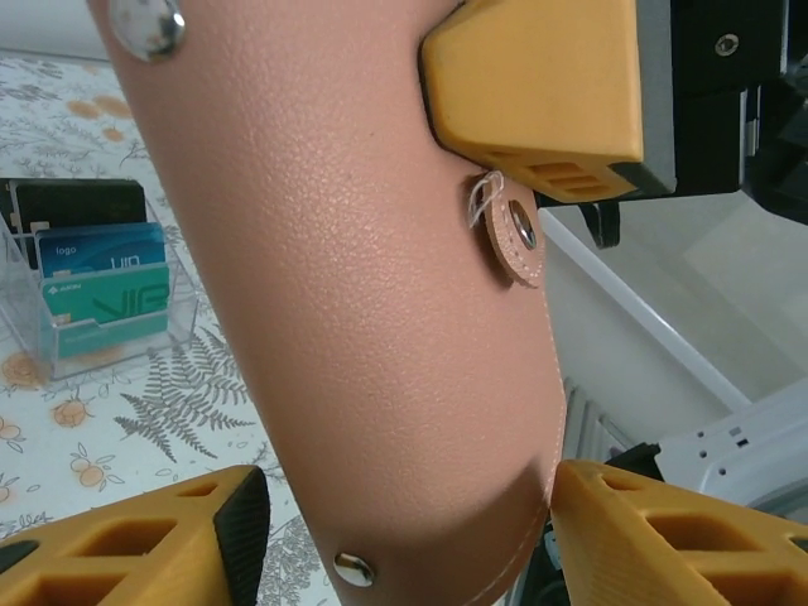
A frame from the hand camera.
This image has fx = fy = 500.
- With the picture turned half a revolution, where would the gripper lie relative to the credit card @ (68, 251), left or right?
- left
- Which direction, left or right, would you tug the credit card @ (68, 251) to get it nearer the middle of the image?
- right
